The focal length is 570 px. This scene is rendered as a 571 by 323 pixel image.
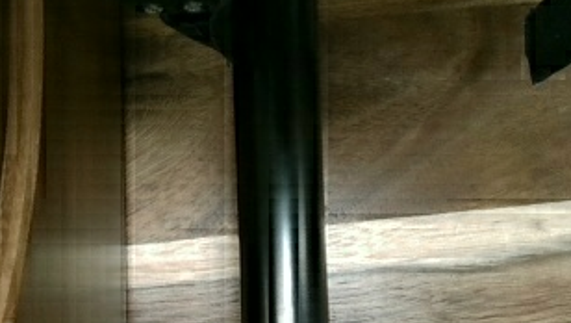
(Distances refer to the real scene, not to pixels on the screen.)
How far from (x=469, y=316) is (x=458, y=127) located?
0.07 m

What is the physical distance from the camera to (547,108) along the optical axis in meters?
0.21

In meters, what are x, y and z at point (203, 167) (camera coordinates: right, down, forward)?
(-0.029, 0.002, 0.198)

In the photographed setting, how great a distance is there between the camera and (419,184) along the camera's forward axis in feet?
0.66

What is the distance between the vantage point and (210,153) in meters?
0.20

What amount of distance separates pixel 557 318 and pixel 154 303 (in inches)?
5.52

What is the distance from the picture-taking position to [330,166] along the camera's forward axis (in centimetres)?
20.1

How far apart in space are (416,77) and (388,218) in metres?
0.05

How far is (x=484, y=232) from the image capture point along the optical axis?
0.664ft

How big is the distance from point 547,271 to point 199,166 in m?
0.13

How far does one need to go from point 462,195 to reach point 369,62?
5.7 cm

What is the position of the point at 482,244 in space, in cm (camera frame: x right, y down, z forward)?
(6.9, 2.9, 20.2)

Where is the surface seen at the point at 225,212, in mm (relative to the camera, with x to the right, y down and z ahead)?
(-21, 18, 197)

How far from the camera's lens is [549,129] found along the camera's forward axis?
0.677ft

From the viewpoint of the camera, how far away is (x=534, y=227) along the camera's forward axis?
203mm

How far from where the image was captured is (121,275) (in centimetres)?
18.8

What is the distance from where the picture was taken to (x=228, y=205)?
198 mm
